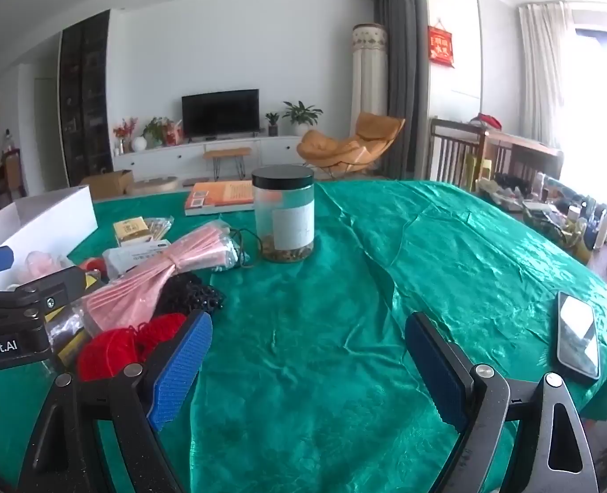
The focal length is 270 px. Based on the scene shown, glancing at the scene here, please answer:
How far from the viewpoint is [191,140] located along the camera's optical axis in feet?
8.791

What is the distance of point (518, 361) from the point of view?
0.195 m

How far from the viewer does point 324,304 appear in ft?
0.971

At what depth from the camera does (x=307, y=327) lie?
10.51 inches

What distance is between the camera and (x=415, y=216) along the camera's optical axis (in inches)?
20.69

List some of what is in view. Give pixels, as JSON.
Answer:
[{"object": "phone", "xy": [577, 335]}]

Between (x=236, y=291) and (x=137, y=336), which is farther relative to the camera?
(x=236, y=291)

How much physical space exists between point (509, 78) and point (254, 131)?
3.074 metres

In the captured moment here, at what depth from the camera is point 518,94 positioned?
2.103 metres

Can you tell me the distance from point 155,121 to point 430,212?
3.051 metres

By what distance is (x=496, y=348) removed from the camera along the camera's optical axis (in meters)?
0.217

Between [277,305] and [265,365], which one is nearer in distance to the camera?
[265,365]

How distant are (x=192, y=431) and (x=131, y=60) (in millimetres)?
3524

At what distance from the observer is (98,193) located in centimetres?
232.4

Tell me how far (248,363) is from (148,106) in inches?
128.08

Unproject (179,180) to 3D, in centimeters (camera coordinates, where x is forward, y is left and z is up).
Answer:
(268.4, 134.6, 70.2)

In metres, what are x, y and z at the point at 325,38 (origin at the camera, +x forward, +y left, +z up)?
(2.390, -0.236, 2.301)

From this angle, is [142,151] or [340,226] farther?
[142,151]
